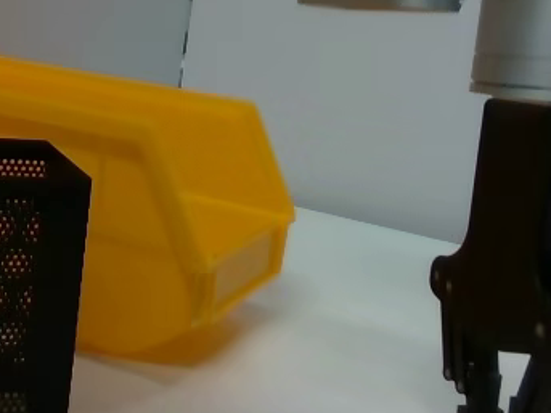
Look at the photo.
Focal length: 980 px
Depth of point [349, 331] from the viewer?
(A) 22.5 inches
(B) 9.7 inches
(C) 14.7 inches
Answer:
A
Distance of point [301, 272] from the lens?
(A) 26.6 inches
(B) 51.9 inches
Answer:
A
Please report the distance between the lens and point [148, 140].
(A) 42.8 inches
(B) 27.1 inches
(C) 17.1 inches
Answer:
C
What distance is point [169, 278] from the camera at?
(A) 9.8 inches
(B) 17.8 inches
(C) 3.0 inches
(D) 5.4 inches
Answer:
B
